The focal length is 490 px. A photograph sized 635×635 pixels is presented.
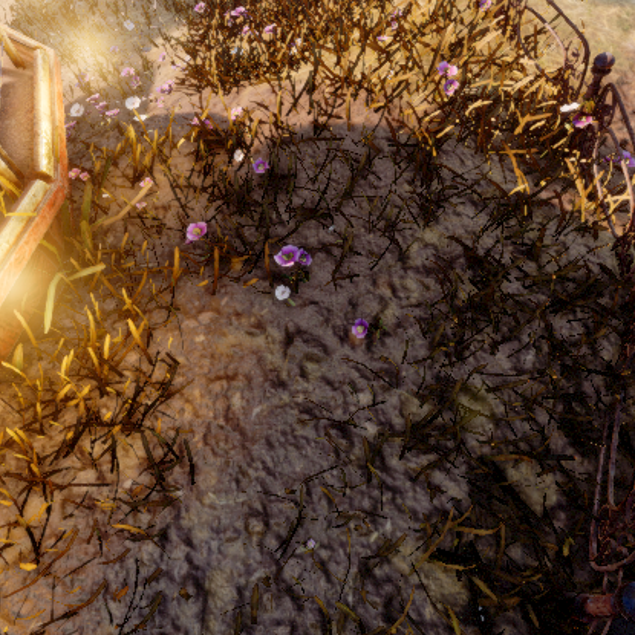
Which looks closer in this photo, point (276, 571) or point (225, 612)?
point (225, 612)

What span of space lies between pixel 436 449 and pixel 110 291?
289cm

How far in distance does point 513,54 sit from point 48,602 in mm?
6523

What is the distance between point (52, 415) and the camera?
3.48 m

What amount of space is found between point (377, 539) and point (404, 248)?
216 cm

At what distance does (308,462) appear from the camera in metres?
3.24

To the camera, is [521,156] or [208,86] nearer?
[521,156]

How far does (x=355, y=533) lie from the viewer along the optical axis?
2.92 metres

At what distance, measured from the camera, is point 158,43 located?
7.28 m

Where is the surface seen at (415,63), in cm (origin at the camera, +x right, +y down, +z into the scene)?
(99, -262, 498)

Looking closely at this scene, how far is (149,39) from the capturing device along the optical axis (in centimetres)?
721

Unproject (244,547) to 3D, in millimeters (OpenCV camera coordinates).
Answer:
(-450, 1371, 2985)

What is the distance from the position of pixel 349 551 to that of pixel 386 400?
3.40ft

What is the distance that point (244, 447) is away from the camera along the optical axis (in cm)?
337

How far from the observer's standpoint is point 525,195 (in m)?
4.26

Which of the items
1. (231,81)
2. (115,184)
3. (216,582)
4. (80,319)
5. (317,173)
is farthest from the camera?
(231,81)

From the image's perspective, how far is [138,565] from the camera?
9.61 ft

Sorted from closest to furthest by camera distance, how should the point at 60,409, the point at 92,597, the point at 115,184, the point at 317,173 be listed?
the point at 92,597
the point at 60,409
the point at 317,173
the point at 115,184

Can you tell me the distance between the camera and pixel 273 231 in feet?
14.3

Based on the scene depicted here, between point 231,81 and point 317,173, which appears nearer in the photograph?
point 317,173

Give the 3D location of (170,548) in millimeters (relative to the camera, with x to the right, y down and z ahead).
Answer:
(-902, 1398, 2995)

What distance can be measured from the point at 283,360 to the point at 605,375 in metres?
2.12

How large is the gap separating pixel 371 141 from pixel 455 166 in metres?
0.83
